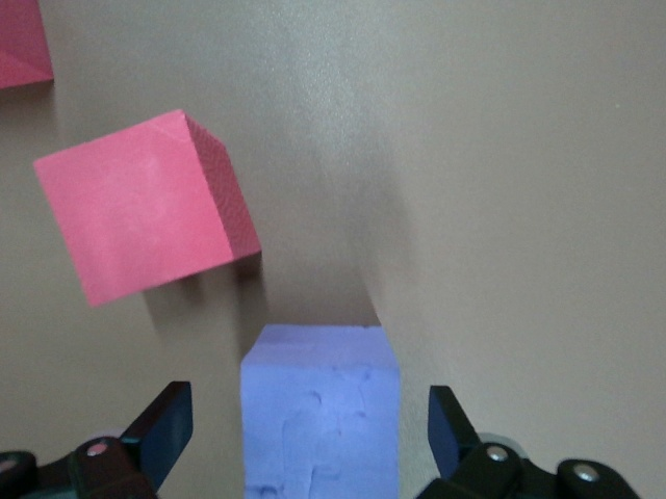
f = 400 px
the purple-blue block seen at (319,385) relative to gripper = Right: 0.004 meters, up: 0.012 meters and back: 0.007 meters
